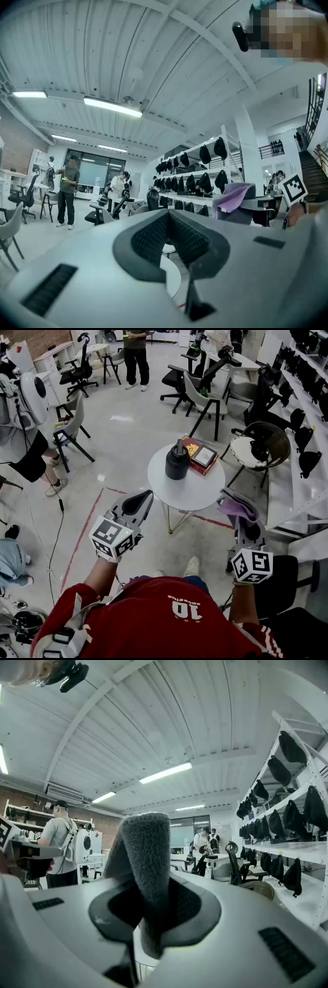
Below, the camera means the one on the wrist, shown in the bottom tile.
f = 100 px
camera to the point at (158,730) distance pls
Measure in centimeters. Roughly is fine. About 131 cm.
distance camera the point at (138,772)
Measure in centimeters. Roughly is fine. About 242 cm.
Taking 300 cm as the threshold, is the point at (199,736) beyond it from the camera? No.
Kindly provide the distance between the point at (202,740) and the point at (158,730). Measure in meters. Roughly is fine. About 0.82 m.
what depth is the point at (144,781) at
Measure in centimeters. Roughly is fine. About 222 cm.
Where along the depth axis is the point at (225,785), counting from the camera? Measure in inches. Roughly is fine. About 119 in.
